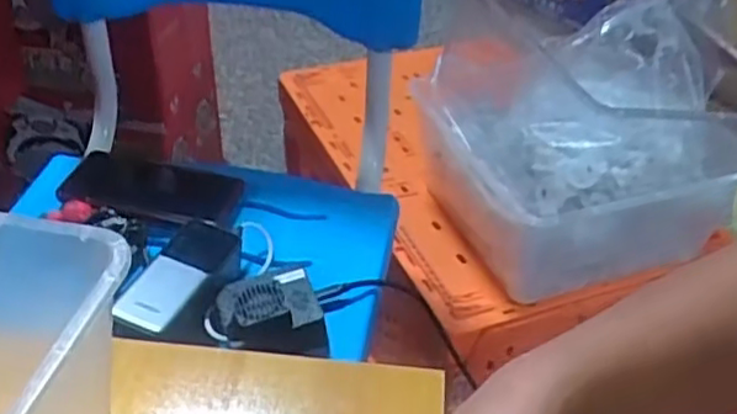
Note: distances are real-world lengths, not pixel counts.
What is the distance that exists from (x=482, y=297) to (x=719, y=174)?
36.3cm

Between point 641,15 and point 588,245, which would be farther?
point 641,15

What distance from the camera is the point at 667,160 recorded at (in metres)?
0.935

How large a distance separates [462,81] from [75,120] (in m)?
0.753

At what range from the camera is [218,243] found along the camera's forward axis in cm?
69.5

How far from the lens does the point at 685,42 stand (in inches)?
41.17

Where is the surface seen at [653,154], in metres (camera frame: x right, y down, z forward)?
(0.351, -0.064, 0.933)

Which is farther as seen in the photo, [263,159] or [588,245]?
[263,159]

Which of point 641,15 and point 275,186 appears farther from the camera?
point 641,15

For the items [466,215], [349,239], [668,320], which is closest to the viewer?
[668,320]

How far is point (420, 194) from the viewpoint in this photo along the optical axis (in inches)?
45.16

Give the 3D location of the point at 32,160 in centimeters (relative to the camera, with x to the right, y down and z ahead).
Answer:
(-64.5, -8.9, 145.7)

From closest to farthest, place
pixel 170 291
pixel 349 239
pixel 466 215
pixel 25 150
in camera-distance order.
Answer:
pixel 170 291
pixel 349 239
pixel 466 215
pixel 25 150

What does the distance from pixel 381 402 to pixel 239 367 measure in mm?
94

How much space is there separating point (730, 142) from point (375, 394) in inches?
28.02

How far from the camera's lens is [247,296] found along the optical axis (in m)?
0.629

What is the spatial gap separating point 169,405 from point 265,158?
66.84 inches

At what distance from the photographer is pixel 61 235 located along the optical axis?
38.1cm

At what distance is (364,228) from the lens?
821mm

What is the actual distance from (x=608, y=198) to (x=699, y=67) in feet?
0.943

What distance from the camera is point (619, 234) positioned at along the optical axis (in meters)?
0.910

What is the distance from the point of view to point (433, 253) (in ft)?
3.258

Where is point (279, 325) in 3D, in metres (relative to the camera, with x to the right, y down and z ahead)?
(-0.072, 0.096, 0.612)
